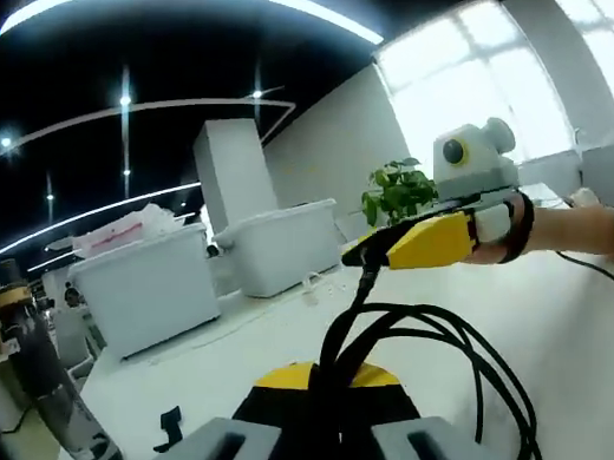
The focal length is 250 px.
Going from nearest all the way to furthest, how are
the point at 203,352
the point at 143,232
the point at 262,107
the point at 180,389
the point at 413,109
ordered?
the point at 180,389, the point at 203,352, the point at 143,232, the point at 413,109, the point at 262,107

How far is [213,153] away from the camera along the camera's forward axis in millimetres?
2848

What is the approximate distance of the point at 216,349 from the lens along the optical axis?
442mm

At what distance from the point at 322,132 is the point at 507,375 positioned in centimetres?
357.9

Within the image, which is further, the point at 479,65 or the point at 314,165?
the point at 314,165

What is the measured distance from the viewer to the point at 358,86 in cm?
271.0

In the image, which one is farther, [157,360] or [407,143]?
[407,143]

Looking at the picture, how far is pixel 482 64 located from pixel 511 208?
260.5cm

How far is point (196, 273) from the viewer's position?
636 mm

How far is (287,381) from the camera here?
80mm

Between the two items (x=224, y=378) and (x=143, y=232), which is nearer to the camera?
(x=224, y=378)

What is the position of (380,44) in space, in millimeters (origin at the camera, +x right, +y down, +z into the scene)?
(812, -2227, 2249)

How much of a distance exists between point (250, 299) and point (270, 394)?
788 millimetres

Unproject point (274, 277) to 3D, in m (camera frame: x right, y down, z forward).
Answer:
(-0.100, 0.145, 0.747)

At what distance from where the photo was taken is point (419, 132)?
91.10 inches

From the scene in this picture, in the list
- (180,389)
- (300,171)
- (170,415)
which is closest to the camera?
(170,415)

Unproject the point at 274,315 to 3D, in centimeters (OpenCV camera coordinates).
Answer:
(-8.0, 20.3, 56.6)

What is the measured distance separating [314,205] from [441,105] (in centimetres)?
214.2

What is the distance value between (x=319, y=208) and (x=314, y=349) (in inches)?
22.89

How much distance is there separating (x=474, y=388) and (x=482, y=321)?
4.65 inches

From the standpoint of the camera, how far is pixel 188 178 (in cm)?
478.1

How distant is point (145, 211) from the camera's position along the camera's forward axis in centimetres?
55.5

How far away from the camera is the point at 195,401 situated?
26.2cm
